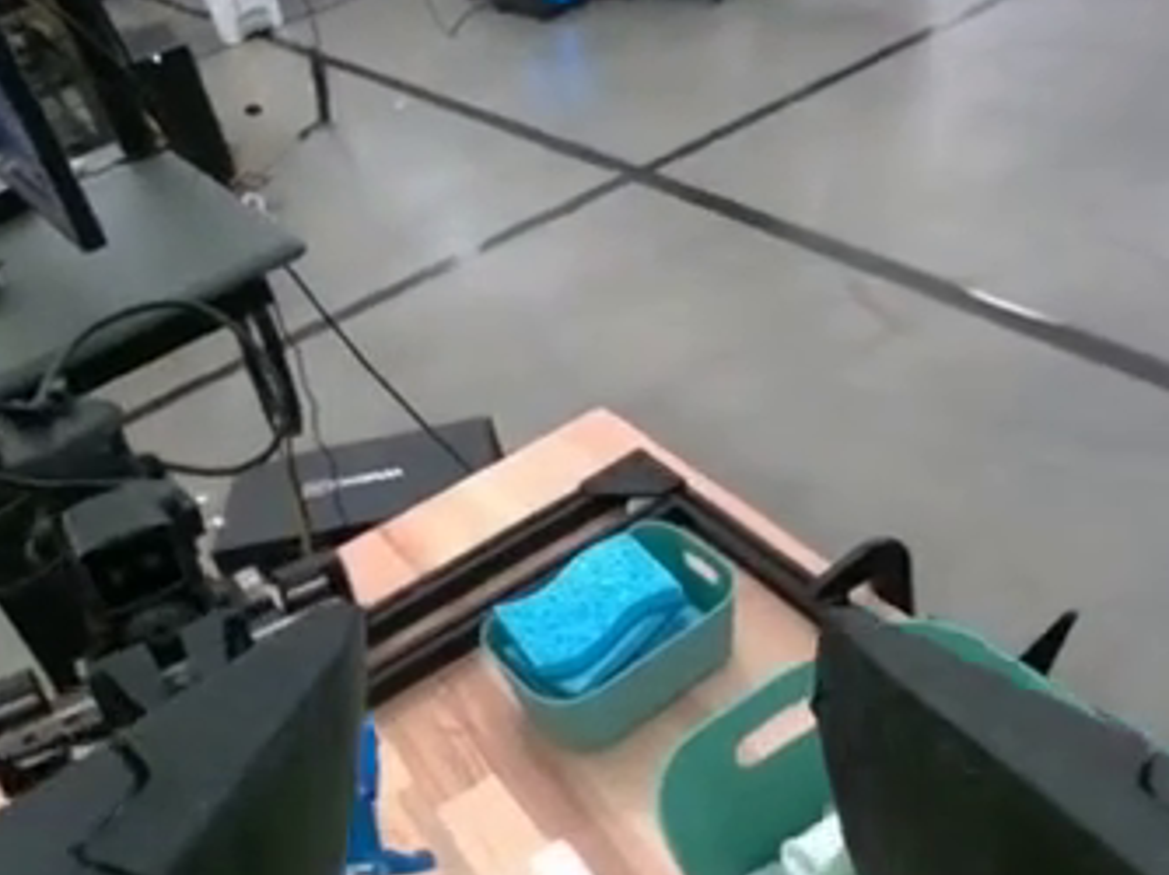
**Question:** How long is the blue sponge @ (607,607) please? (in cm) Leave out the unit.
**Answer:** 11.0

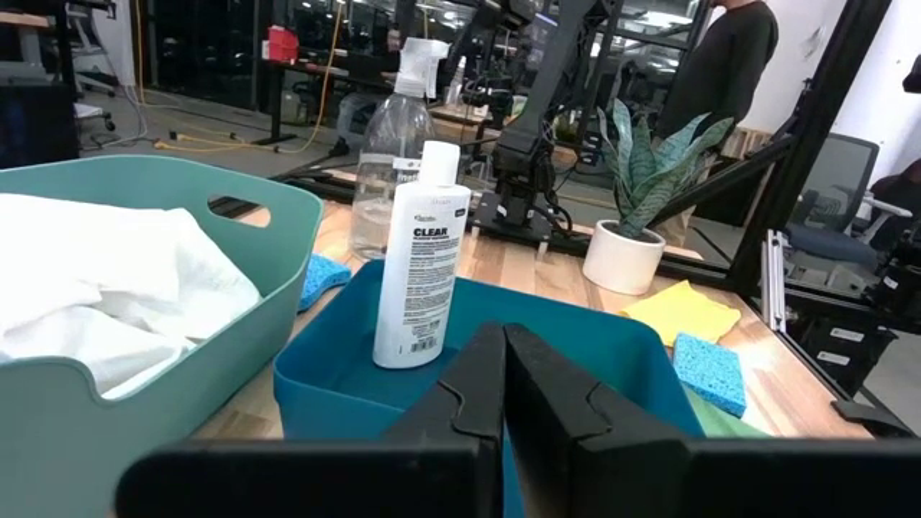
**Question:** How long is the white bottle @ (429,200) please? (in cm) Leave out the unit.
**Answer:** 18.0

